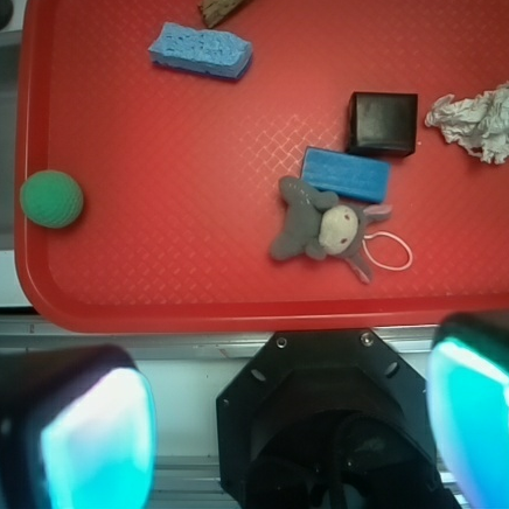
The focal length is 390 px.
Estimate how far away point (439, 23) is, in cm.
28.4
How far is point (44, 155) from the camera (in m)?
0.274
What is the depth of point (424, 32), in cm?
28.3
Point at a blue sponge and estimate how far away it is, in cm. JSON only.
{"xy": [201, 50], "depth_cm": 26.6}
